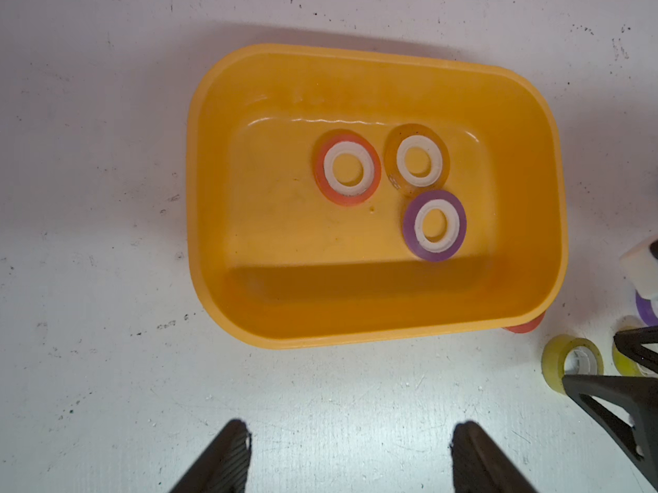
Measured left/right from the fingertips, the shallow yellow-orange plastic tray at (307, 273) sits 30 mm left.
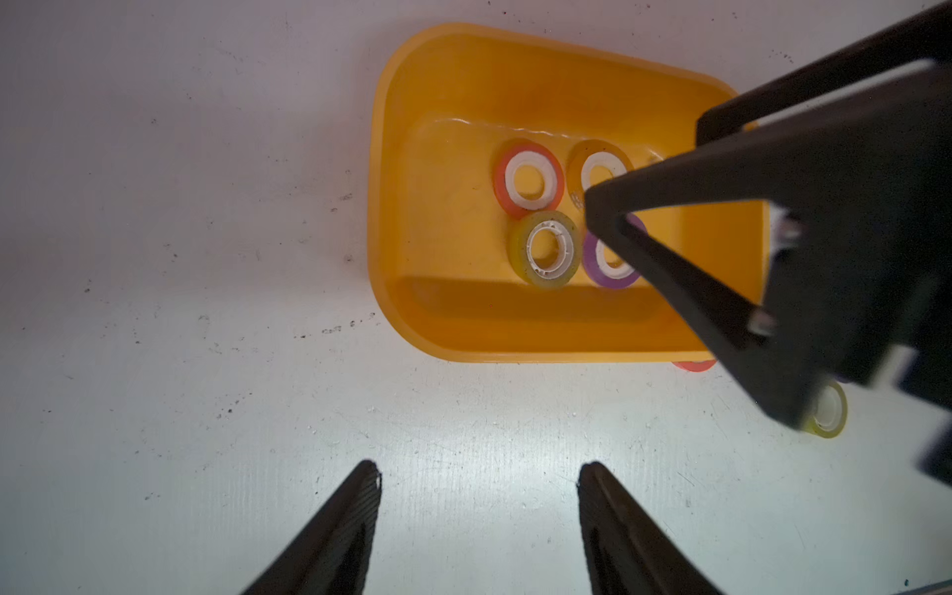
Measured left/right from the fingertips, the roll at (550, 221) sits 50 mm right.
